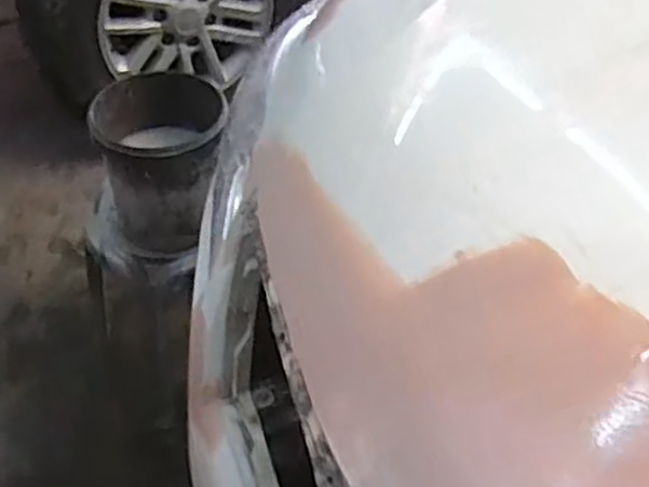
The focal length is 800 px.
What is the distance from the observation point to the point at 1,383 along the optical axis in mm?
1856

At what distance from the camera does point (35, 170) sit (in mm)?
2315

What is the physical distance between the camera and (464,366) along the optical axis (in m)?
0.61

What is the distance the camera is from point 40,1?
6.627ft

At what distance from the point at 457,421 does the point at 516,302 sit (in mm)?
100

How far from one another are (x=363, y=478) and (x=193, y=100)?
37.58 inches

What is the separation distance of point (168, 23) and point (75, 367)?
960 mm

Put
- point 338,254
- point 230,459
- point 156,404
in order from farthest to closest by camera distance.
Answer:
point 156,404 > point 230,459 > point 338,254

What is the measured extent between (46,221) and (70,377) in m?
0.54

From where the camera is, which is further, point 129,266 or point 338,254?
point 129,266

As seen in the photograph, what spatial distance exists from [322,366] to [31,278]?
62.08 inches

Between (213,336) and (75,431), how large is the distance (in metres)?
0.92

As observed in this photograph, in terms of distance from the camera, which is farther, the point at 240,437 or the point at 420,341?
the point at 240,437

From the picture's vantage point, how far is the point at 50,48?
6.790 ft

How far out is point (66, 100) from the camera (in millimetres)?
2142

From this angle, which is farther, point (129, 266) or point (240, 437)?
point (129, 266)

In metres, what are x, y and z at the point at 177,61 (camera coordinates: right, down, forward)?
(-0.409, -0.502, 2.233)

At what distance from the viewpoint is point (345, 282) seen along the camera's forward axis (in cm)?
72.8

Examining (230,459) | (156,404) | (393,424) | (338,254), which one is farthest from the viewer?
(156,404)

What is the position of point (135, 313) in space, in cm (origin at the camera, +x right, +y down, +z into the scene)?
(-44.0, 16.4, 182.6)

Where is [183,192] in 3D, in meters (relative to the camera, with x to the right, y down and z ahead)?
(-0.247, -0.087, 1.390)

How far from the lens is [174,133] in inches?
56.46

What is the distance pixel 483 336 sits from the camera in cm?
61.8
